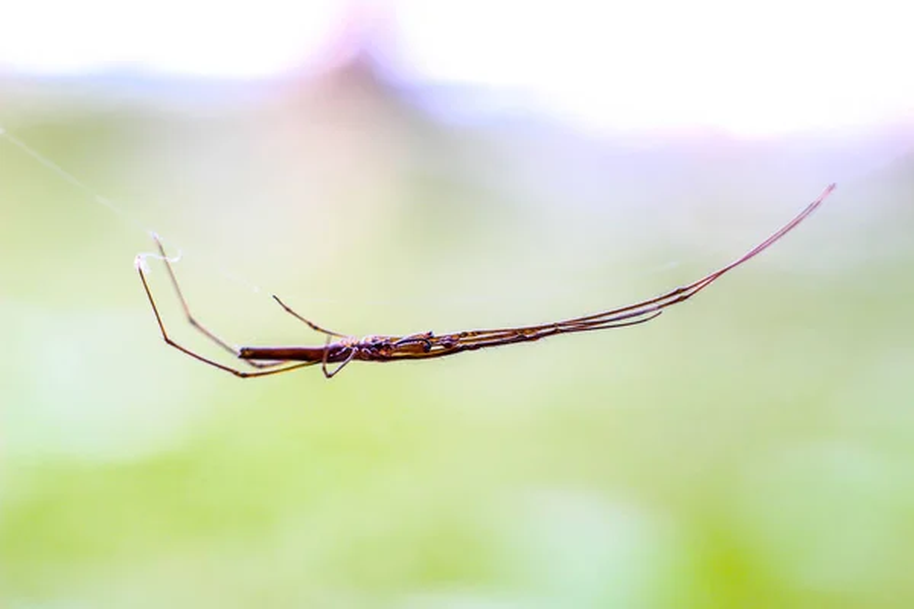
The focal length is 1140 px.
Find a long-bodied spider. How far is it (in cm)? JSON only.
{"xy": [434, 343], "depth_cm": 8.1}
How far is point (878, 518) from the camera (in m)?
0.121
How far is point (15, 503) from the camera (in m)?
0.114
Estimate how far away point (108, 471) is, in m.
0.121
